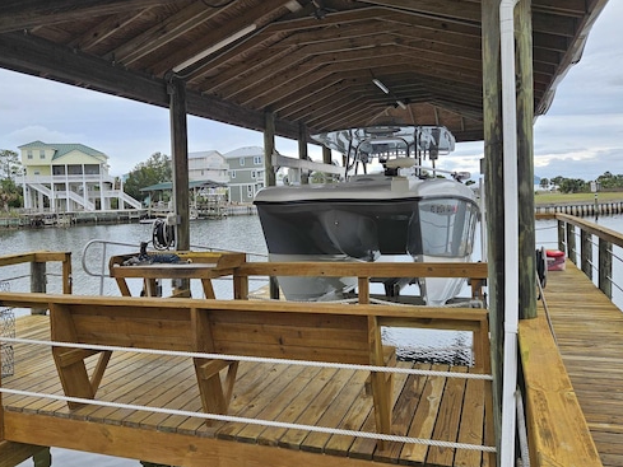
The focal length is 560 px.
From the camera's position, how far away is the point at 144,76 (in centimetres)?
512

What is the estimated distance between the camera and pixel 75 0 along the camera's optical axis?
115 inches

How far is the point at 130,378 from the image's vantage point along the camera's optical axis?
388 centimetres

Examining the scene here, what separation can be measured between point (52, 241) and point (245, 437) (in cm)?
2232

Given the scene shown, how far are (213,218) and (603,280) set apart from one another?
88.7 ft

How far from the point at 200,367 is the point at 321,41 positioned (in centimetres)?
327

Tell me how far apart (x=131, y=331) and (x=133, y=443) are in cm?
62

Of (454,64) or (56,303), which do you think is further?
(454,64)

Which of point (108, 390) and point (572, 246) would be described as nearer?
point (108, 390)

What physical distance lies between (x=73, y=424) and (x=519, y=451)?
241 cm

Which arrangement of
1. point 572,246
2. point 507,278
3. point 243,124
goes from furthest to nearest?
1. point 572,246
2. point 243,124
3. point 507,278

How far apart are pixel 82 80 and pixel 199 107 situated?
5.72ft

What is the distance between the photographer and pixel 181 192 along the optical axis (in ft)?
18.6

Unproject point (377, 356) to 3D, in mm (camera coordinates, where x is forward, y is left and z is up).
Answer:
(2623, -307, -574)

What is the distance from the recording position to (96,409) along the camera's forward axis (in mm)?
3285

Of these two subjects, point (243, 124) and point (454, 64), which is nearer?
point (454, 64)

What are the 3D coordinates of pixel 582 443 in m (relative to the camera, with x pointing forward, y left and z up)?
(1.26, -0.60, -0.46)

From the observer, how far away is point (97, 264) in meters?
16.6

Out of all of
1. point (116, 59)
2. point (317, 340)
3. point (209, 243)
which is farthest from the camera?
point (209, 243)

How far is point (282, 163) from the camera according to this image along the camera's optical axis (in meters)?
6.23

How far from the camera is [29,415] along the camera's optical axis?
10.9 feet

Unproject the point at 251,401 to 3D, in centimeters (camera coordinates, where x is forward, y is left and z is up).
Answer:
(339, 36, -102)

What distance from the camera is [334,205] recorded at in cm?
499
